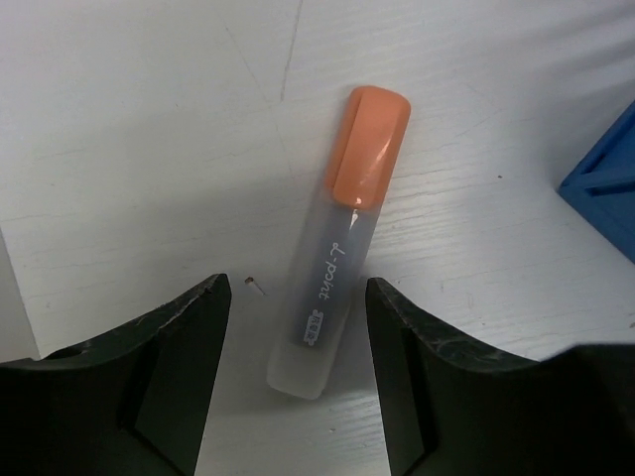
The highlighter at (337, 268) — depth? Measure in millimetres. Roughly 151 millimetres.
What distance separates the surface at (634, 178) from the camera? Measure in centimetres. Roughly 11.4 centimetres.
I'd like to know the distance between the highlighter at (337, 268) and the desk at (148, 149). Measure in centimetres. Roughly 8.9 centimetres.
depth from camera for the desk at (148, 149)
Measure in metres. Roughly 0.155 metres.
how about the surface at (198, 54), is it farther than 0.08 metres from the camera Yes.
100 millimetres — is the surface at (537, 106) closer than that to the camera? No.
